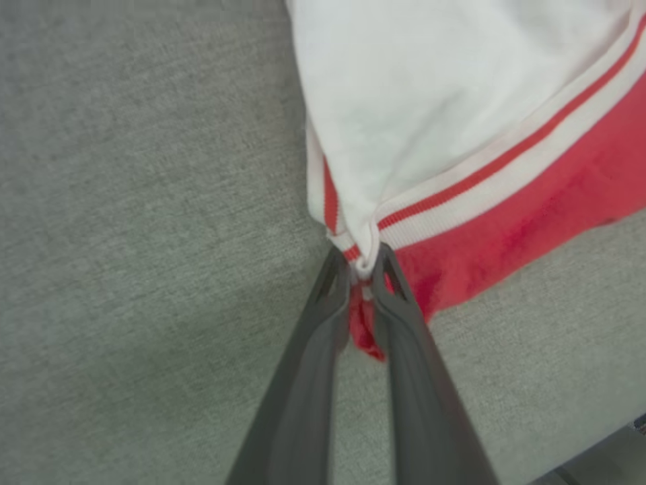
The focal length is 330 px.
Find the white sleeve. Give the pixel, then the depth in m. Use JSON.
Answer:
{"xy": [430, 87], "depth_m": 0.089}

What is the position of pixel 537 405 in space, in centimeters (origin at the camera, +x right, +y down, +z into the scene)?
(9.6, 7.3, 13.9)

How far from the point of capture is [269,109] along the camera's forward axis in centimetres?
9.6

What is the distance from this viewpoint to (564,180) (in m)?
0.106

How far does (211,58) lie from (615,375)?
0.212m

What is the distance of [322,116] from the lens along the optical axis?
0.091 metres

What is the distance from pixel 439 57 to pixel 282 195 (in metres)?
0.061

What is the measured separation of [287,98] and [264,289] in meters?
0.059

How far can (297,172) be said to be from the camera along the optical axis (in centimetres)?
10.1

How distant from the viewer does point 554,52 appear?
9.4cm

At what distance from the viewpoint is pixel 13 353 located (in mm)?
105

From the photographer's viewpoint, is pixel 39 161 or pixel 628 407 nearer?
pixel 39 161

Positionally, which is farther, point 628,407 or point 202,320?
point 628,407

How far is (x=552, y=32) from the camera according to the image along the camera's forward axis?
0.092m

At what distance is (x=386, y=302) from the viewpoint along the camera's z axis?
0.078 m

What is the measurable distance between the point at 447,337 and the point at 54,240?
0.131 meters

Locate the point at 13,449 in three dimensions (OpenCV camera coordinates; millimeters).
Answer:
(-103, 69, 112)
